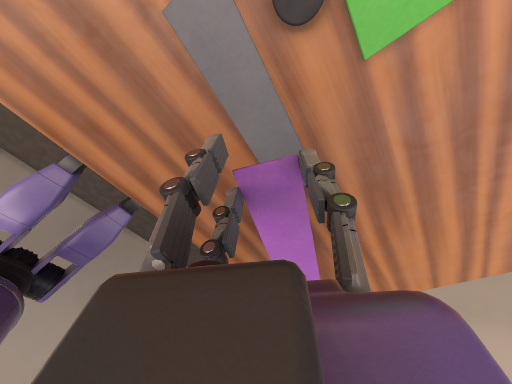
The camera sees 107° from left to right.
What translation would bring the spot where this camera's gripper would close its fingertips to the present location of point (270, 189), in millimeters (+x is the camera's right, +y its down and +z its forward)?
(6, 9, 28)

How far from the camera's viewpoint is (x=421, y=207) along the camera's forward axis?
29.4cm

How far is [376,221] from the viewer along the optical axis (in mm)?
316

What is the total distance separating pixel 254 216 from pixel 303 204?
5.3cm

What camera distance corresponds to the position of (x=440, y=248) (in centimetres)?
35.1

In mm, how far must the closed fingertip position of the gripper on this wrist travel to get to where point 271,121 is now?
100

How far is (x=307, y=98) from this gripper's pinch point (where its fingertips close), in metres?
0.118

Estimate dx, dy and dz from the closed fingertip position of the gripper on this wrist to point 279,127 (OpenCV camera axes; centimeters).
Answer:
(2.0, -6.6, 7.2)

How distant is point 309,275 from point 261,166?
192mm

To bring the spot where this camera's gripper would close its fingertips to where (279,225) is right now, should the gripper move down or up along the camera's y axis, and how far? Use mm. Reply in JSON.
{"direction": "down", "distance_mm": 48}

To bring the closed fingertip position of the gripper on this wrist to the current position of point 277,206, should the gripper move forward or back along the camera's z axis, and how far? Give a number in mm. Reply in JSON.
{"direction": "forward", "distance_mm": 40}

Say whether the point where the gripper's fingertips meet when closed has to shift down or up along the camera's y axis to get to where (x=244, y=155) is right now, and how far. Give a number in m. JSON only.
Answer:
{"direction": "up", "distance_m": 0.038}

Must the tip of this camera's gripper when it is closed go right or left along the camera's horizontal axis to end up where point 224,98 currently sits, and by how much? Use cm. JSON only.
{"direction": "left", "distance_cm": 4.3}

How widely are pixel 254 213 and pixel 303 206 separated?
0.051m

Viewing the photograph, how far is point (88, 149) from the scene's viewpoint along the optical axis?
0.845ft

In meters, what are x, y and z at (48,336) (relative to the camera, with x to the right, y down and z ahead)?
(-1.063, 0.740, 0.969)

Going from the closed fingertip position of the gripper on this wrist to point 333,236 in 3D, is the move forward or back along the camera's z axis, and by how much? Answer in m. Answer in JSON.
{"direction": "back", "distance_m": 0.064}

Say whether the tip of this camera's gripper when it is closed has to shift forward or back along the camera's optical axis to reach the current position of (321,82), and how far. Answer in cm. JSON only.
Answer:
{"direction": "forward", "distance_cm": 4.5}

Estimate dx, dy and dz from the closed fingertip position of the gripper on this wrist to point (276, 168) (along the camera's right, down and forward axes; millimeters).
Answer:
(10, -10, 13)

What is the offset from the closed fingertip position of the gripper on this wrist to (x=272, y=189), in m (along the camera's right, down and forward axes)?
(0.008, 0.009, 0.027)
